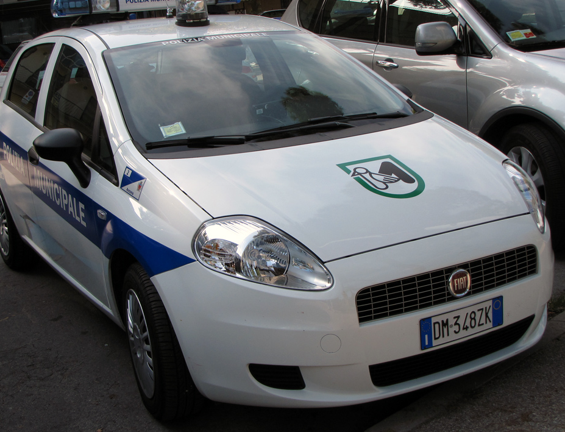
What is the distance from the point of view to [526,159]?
14.1 ft

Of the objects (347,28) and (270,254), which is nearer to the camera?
(270,254)

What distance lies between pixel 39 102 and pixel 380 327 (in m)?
2.71

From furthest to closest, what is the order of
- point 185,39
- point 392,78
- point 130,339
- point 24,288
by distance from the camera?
1. point 392,78
2. point 24,288
3. point 185,39
4. point 130,339

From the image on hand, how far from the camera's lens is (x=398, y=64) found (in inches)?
213

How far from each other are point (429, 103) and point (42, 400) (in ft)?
11.6

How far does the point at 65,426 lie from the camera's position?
114 inches

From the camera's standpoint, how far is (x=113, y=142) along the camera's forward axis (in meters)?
3.08

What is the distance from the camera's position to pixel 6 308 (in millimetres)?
4214

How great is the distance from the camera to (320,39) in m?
4.15

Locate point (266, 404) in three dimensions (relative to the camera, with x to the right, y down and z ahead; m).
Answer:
(-0.06, 0.72, 2.48)

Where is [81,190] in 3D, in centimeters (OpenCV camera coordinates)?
(-100, -13, 322)

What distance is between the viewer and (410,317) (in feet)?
7.85

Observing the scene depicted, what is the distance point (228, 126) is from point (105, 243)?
32.5 inches

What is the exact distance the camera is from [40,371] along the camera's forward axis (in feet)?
11.2

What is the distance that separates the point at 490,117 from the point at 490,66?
37cm

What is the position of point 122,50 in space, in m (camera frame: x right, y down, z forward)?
(-0.88, -0.91, 3.54)

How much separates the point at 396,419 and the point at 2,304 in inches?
112

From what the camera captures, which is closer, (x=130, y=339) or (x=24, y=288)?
(x=130, y=339)

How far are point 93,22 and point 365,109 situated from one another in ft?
7.96

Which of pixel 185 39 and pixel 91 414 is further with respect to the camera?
pixel 185 39

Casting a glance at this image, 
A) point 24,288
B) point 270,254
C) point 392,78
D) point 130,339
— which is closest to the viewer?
point 270,254

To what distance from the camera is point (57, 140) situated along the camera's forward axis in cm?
305
